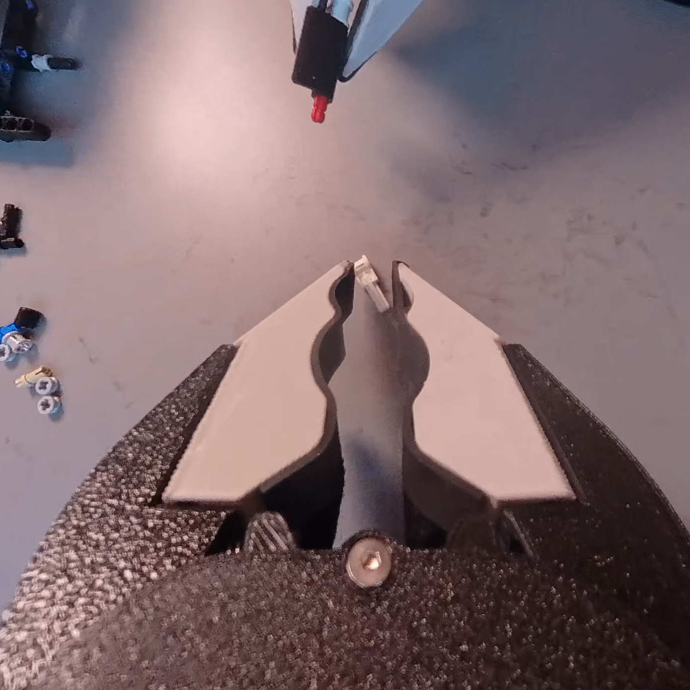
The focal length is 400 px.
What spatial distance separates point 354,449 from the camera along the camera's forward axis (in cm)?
15.7

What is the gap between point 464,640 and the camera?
0.047 metres

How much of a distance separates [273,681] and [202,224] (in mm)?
170

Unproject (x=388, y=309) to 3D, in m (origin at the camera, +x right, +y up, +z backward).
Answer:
(0.019, 0.015, -0.159)

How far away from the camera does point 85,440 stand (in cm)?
18.3

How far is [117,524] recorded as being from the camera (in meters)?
0.066

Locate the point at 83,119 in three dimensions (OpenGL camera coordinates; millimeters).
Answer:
(-126, 112, -199)

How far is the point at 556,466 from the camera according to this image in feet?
0.222

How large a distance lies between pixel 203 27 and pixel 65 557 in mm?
227

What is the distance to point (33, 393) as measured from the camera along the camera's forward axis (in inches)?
7.47

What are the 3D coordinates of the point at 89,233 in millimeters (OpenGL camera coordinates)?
(-116, 53, -192)

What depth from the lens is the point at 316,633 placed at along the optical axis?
4.9 cm

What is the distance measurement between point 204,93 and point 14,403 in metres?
0.164

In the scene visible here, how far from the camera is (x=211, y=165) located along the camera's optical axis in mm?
182

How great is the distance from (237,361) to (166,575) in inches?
1.75

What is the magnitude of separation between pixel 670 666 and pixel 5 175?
28.4 cm

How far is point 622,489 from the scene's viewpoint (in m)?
0.063
